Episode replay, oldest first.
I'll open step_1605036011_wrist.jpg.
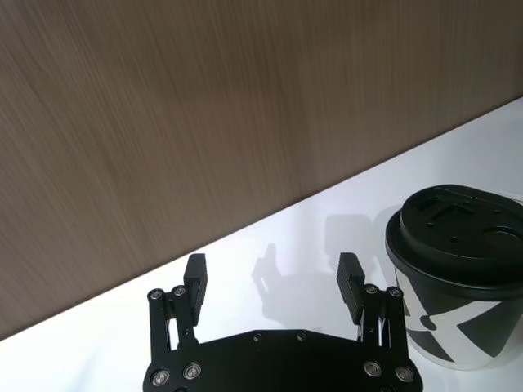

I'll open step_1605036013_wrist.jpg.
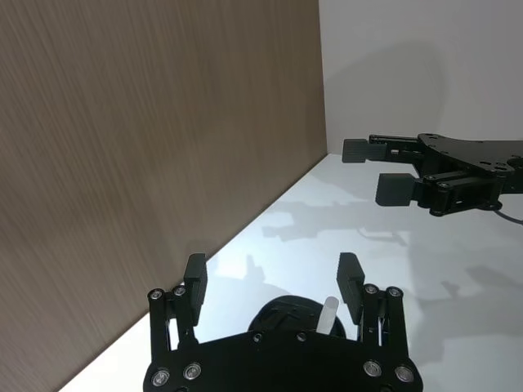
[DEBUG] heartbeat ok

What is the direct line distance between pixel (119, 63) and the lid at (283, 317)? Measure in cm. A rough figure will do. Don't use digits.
thirty-two centimetres
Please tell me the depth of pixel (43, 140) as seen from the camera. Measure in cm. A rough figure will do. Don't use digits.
thirty-one centimetres
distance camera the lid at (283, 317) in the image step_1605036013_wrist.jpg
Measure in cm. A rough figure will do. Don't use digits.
twenty-nine centimetres
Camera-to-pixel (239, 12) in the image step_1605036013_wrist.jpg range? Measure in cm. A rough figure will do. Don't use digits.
forty-nine centimetres
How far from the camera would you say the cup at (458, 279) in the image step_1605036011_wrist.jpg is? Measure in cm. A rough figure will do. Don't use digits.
seventeen centimetres
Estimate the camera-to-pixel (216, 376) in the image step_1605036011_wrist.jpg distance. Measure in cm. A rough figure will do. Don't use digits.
eleven centimetres
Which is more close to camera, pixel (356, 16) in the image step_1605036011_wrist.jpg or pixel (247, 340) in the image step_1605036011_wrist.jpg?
pixel (247, 340) in the image step_1605036011_wrist.jpg
